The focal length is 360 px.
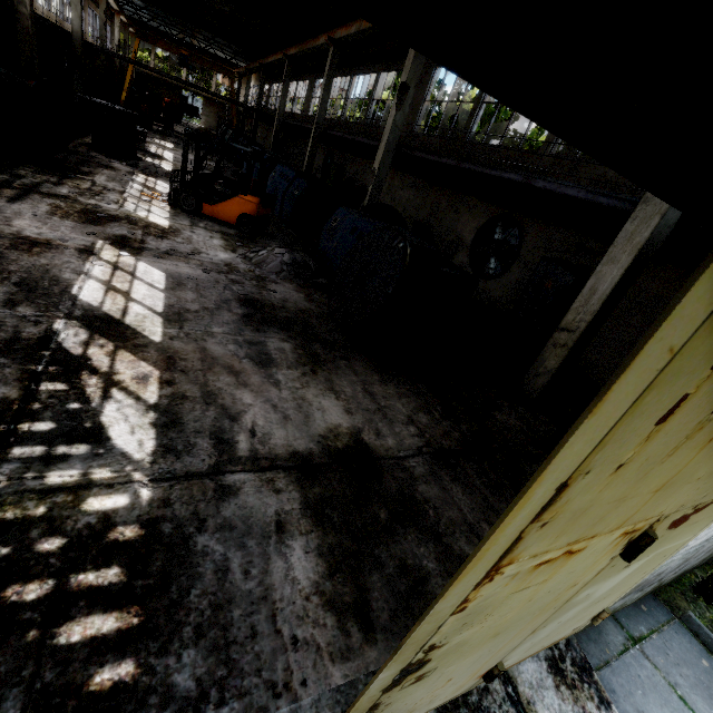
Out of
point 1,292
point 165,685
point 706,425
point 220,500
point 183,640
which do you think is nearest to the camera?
point 706,425

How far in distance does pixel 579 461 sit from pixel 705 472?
3.80 ft

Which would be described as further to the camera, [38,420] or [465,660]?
[38,420]

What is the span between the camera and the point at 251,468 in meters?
3.72

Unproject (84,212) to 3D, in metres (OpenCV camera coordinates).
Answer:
(-6.41, -3.40, 8.39)

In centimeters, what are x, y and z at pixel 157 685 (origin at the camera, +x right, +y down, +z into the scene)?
(-120, 199, 215)

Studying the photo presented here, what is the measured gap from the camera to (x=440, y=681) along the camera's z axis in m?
1.91

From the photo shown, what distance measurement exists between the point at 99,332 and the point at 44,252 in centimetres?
280

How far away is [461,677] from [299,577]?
137 cm

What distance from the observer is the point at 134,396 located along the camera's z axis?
4.05 meters

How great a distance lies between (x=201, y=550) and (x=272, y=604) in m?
0.71

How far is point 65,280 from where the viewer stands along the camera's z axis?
564 centimetres

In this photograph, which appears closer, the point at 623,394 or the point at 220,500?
the point at 623,394

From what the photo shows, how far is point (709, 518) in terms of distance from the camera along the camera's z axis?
238cm

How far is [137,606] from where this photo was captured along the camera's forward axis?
8.02 ft

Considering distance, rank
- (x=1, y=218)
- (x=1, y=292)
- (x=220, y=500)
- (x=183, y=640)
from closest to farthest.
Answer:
(x=183, y=640), (x=220, y=500), (x=1, y=292), (x=1, y=218)

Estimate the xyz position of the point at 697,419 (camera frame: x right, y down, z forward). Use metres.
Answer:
(0.99, 0.18, 1.04)

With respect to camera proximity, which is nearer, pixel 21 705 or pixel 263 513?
pixel 21 705

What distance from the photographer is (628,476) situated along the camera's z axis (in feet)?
3.59

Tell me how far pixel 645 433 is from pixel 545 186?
8870 mm

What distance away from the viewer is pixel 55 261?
19.8ft

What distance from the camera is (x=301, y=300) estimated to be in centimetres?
809

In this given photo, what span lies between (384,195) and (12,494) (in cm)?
1881
